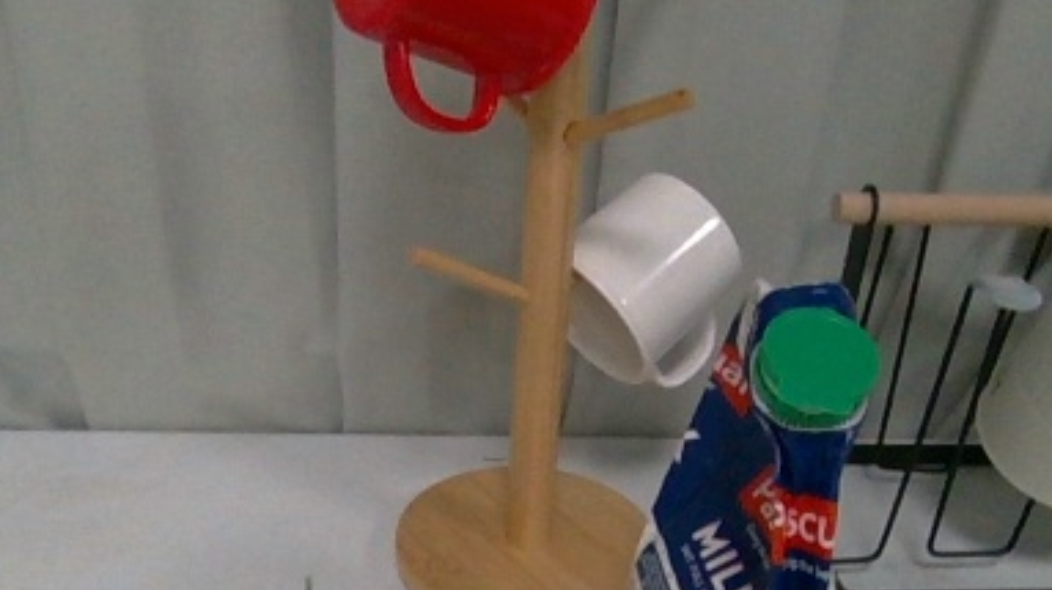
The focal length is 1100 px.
Question: The green cap at 817,360 narrower than 2 inches? True or false?
Answer: True

Question: Which horizontal direction should the green cap at 817,360 be moved so that it is in the centre of the image, not off to one side?
Answer: left

